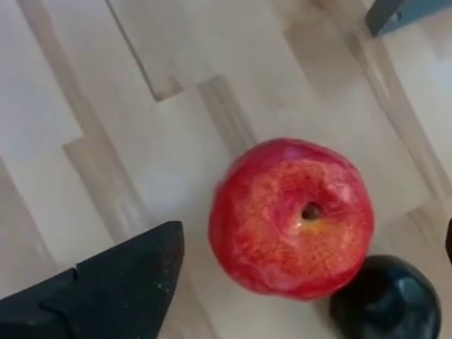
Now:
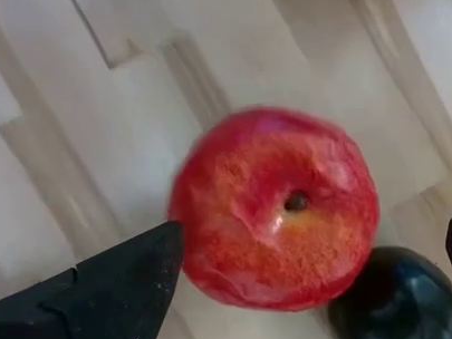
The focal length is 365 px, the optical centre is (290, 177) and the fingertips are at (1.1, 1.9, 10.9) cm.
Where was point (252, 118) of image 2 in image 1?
[280, 147]
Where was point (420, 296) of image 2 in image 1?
[406, 294]
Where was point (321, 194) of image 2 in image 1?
[330, 207]
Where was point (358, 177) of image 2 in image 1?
[359, 195]
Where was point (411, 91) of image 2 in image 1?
[401, 127]
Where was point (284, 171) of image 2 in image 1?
[302, 188]
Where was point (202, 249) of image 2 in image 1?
[239, 246]
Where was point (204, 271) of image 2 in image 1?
[239, 263]
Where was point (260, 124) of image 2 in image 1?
[286, 151]
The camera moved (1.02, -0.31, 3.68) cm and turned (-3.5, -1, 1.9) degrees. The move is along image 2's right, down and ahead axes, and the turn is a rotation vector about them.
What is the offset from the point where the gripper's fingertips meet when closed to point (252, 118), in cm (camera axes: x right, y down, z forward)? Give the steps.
Same point in image 1: (280, 147)
Lens distortion: small
Without the rotation = (280, 147) rotated by (3.5, 1, -1.9) degrees = (285, 125)
Disparity in x = 285 - 252 = 33 px
Pixels from centre = 285 - 290 = -5 px
Depth = (focal length * move right - pixels from centre * move ahead) / disparity = (365 * 1.02 - (-5) * 3.68) / 33 = (372.3 - (-18.4)) / 33 = 390.7 / 33 = 11.8 cm
Right of the camera = (x - centre x) * depth / focal length = (252 - 290) * 11.8 / 365 = -1.2 cm
Down from the camera = (y - centre y) * depth / focal length = (118 - 177) * 11.8 / 365 = -1.9 cm
Offset = (right, down, depth) - fingertips = (-1.2, -1.9, 11.8) - (1.1, 1.9, 10.9) = (-2.3, -3.8, 0.9) cm
Is that point where the fingertips would close? no
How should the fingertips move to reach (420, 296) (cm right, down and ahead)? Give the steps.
Same point in image 1: (406, 294)
Lens distortion: small
Without the rotation = (406, 294) rotated by (3.5, 1, -1.9) degrees = (414, 267)
Disparity in y = 267 - 296 = -29 px
Pixels from centre = 267 - 177 = 90 px
Depth = (focal length * move down - pixels from centre * move ahead) / disparity = (365 * (-0.31) - 90 * 3.68) / (-29) = (-113.15 - 331.2) / (-29) = -444.35 / (-29) = 15.3 cm
Right of the camera = (x - centre x) * depth / focal length = (420 - 290) * 15.3 / 365 = 5.4 cm
Down from the camera = (y - centre y) * depth / focal length = (296 - 177) * 15.3 / 365 = 5.0 cm
Offset = (right, down, depth) - fingertips = (5.4, 5.0, 15.3) - (1.1, 1.9, 10.9) = (4.3, 3.1, 4.4) cm
Is that point where the fingertips would close? no
